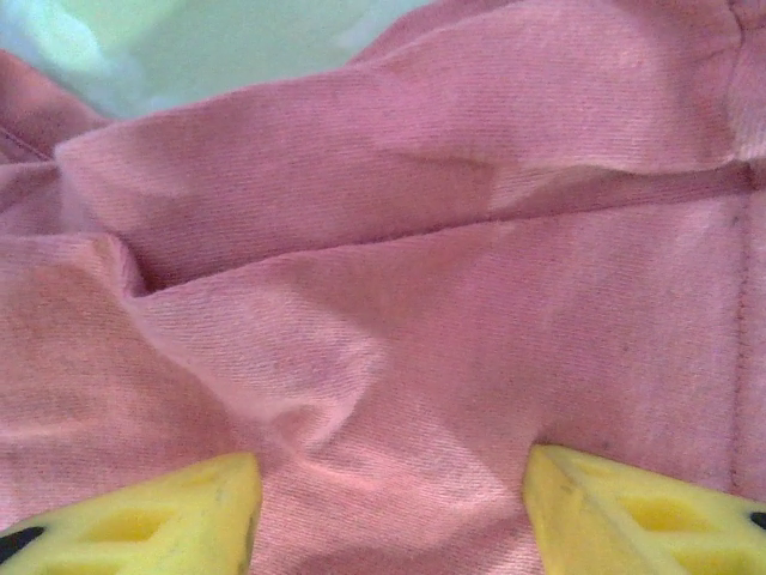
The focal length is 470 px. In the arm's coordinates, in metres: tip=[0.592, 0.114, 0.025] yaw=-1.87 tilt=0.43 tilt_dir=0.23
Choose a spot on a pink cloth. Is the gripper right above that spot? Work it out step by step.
Pink cloth: at (472, 244)
Spot straight below the gripper: (395, 470)
Error right in the picture: about 0.016 m
Error up in the picture: about 0.045 m
Picture right, in the arm's axes = (cos(yaw), sin(yaw)) = (cos(-1.87), sin(-1.87)) = (-0.295, -0.956)
Picture up, in the arm's axes = (-sin(yaw), cos(yaw)) = (0.956, -0.295)
Move = error right * picture right + error up * picture up = 0.016 * (-0.295, -0.956) + 0.045 * (0.956, -0.295) = (0.038, -0.029) m
New position = tip + move = (0.592, 0.114) + (0.038, -0.029) = (0.630, 0.085) m
Length of the move = sqrt(0.038^2 + (-0.029)^2) = 0.048 m
Lined up (within 0.02 m)? 0.048 >= 0.02, so no
